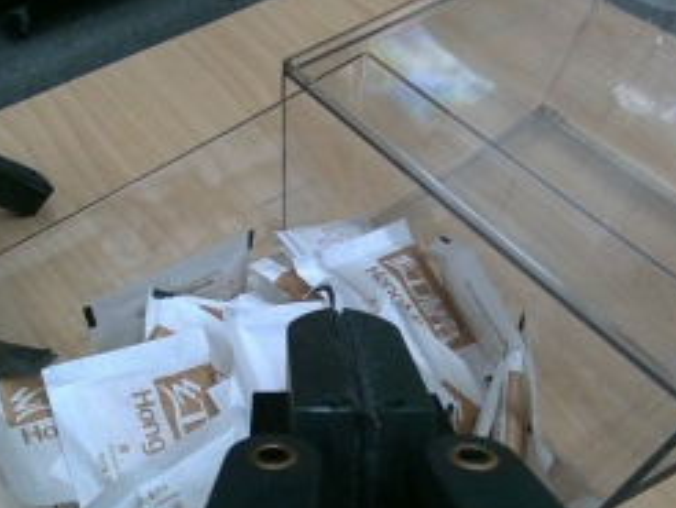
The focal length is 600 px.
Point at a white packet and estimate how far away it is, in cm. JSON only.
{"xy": [133, 402], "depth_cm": 17.4}
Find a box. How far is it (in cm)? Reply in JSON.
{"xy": [526, 122], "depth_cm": 33.4}
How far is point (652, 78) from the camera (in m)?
0.28
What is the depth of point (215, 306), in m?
0.20
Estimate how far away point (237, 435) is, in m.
0.16
